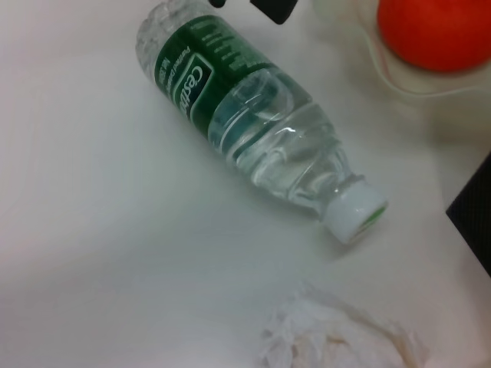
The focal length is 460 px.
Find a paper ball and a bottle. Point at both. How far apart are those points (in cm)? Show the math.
Paper ball: pixel (337, 337), depth ≈ 23.7 cm
Bottle: pixel (254, 146), depth ≈ 23.6 cm
Offset in the image plane ≈ 10.6 cm
Depth offset = 23.7 - 23.6 = 0.1 cm
Distance = √(offset in the image plane² + depth offset²) = √(10.6² + 0.1²) = 10.6 cm
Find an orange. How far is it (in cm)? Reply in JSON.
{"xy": [437, 30], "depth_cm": 29.4}
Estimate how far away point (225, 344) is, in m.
0.236
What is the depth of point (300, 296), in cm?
24.7
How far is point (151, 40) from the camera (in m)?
0.274
